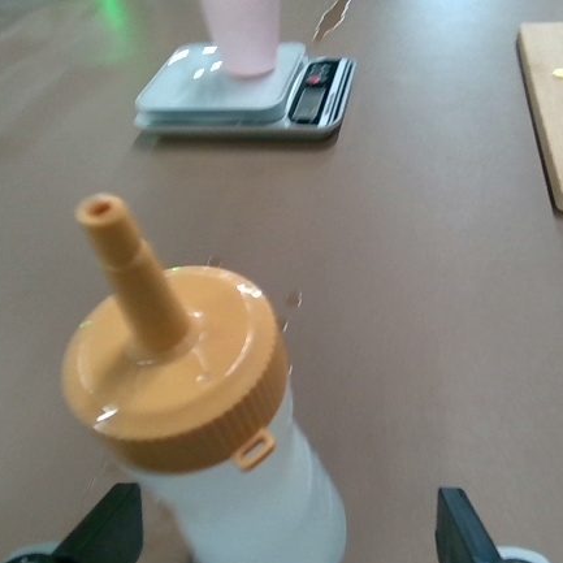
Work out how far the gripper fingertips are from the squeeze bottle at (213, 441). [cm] Approx. 5.9 centimetres.
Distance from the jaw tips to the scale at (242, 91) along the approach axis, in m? Approx. 0.347 metres.
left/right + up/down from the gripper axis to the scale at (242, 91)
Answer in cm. 6.7 centimetres left / 23.5 centimetres up.
